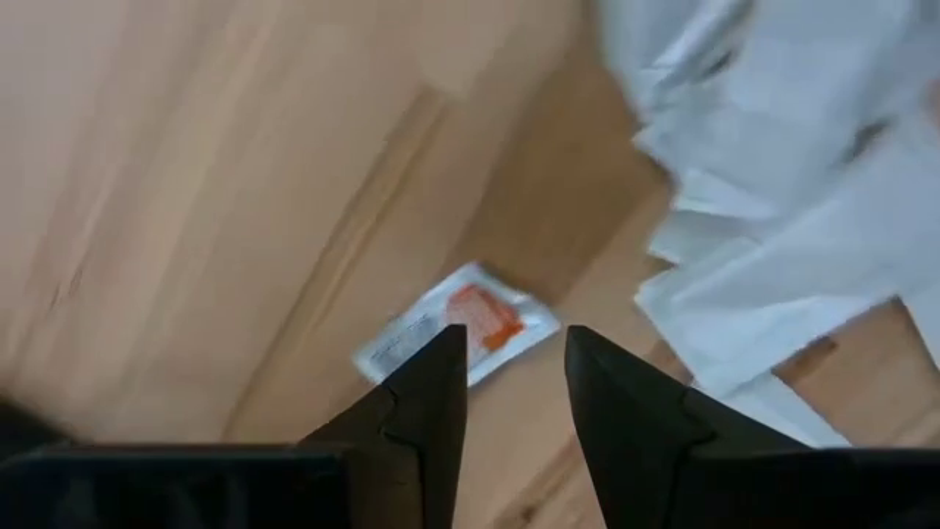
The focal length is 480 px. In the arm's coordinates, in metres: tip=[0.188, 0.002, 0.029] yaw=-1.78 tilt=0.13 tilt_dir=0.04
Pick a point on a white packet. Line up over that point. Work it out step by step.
White packet: at (510, 322)
Going straight down, the gripper lands at: (511, 305)
Offset right in the image ~ -0.001 m
Offset up in the image ~ -0.006 m
Image right, in the arm's axes = (cos(yaw), sin(yaw)) = (cos(-1.78), sin(-1.78)) = (-0.208, -0.978)
Image up, in the arm's axes = (-sin(yaw), cos(yaw)) = (0.978, -0.208)
Move = offset right * image right + offset up * image up = -0.001 * (-0.208, -0.978) + (-0.006) * (0.978, -0.208) = (-0.006, 0.002) m
Target = tip + move = (0.188, 0.002) + (-0.006, 0.002) = (0.182, 0.004) m
Length of the move = sqrt((-0.006)**2 + 0.002**2) = 0.006 m
Lined up before the move (within 0.02 m)? 0.006 < 0.02, so yes
